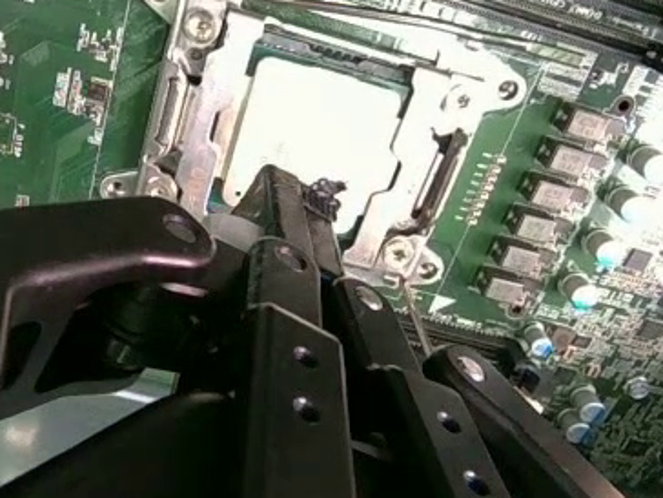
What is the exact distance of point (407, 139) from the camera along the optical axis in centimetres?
19.4

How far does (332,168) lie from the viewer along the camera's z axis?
0.640 ft

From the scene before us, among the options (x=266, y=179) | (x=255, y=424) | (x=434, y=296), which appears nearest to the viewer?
(x=255, y=424)

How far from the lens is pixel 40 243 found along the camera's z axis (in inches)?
3.47

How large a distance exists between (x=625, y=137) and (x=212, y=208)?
0.115m

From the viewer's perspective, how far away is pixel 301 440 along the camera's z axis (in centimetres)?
7.8

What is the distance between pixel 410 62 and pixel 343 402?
0.122m

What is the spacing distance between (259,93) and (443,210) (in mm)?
64

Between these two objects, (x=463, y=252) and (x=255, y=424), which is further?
(x=463, y=252)

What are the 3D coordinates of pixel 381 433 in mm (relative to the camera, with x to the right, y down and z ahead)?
(7, 25, 99)

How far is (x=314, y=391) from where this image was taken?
0.287 ft

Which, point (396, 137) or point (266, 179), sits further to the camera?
point (396, 137)

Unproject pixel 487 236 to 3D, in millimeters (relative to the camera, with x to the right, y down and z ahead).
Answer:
(45, -4, 218)

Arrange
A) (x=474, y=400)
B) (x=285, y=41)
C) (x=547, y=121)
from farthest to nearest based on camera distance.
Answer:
(x=547, y=121)
(x=285, y=41)
(x=474, y=400)

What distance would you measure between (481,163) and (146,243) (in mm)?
128

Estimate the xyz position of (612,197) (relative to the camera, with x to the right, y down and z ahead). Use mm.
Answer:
(78, -14, 213)

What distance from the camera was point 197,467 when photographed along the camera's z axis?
0.254 feet

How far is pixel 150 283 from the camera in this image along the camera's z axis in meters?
0.101

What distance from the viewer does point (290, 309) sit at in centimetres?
10.5

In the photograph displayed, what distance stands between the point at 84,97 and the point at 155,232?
100 millimetres

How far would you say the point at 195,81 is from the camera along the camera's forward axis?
0.606 feet

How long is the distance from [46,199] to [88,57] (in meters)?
0.044
